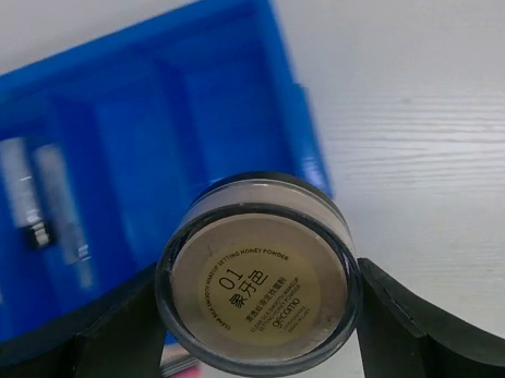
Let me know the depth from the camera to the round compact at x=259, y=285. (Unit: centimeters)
approximately 12.6 centimeters
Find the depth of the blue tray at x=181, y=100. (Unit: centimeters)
approximately 32.8 centimeters
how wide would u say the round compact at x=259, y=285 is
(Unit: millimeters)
approximately 59 millimeters
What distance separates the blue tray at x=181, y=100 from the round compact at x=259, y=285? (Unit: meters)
approximately 0.238 meters
